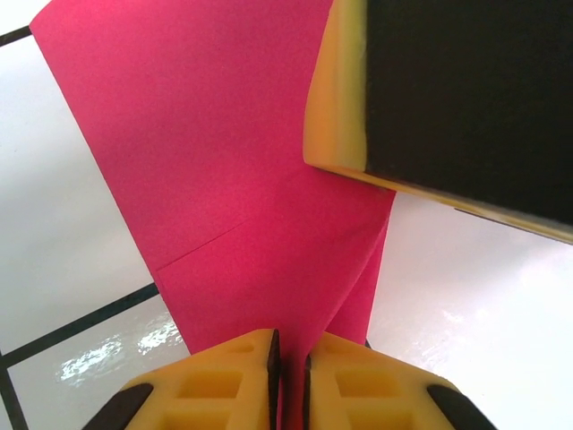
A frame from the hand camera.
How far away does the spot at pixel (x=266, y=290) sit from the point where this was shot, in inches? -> 4.2in
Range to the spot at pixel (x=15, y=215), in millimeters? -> 111mm
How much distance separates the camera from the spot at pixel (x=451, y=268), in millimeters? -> 113mm
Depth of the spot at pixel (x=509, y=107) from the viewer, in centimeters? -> 3.6cm
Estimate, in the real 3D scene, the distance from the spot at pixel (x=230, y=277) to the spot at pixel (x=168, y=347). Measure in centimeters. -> 2.8cm
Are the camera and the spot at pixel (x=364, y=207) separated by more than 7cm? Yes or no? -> yes
